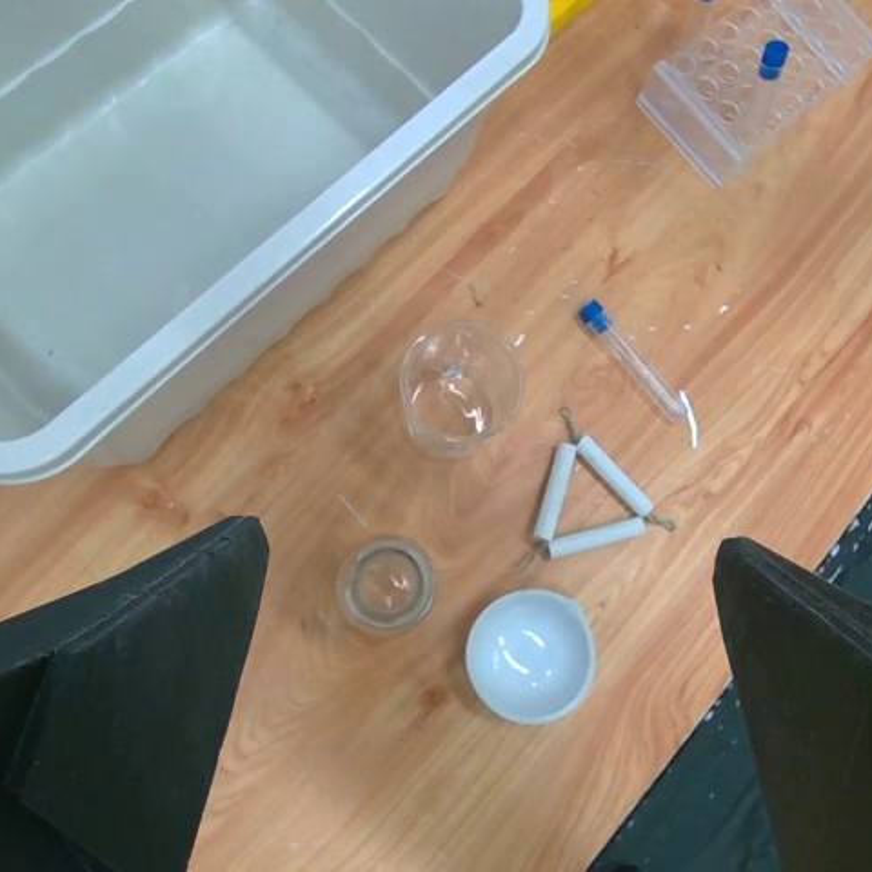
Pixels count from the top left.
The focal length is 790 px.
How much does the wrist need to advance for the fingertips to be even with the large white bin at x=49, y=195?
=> About 11.1 inches
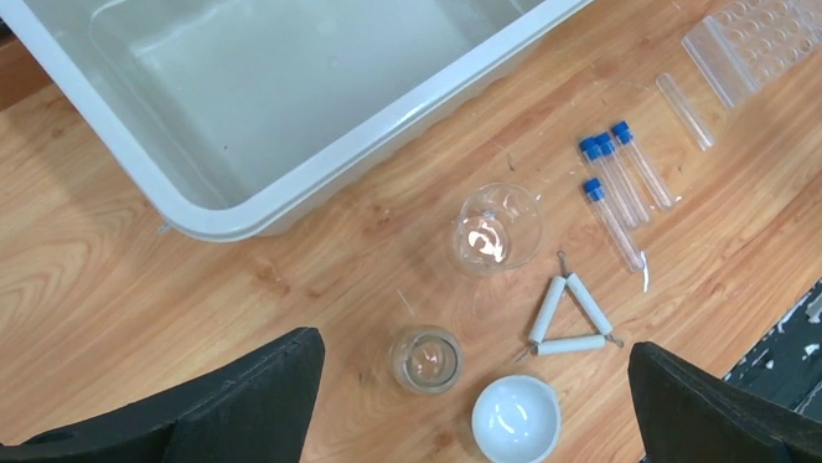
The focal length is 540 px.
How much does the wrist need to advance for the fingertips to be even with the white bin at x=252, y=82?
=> About 10.8 inches
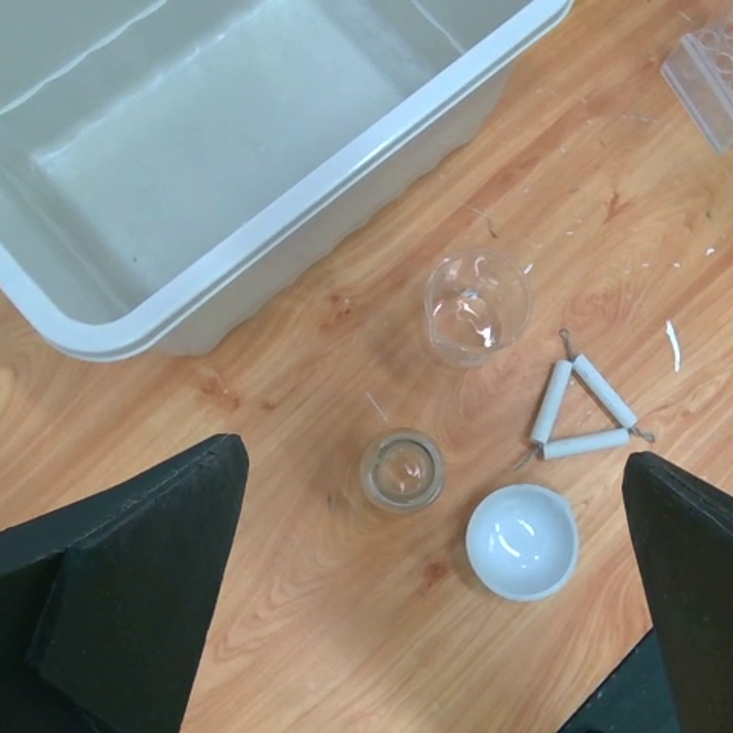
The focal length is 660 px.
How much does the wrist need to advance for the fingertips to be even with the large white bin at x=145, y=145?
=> About 11.5 inches
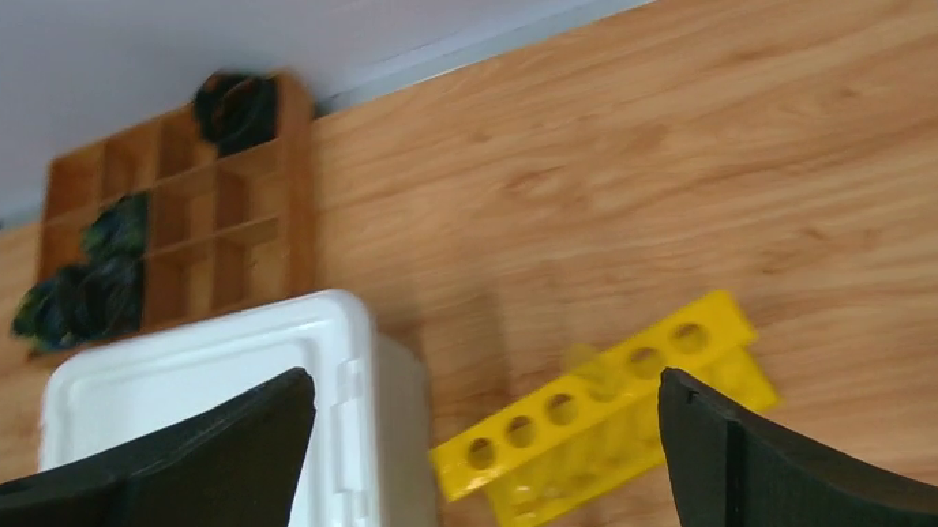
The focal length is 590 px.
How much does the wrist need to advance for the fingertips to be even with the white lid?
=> About 5.9 inches
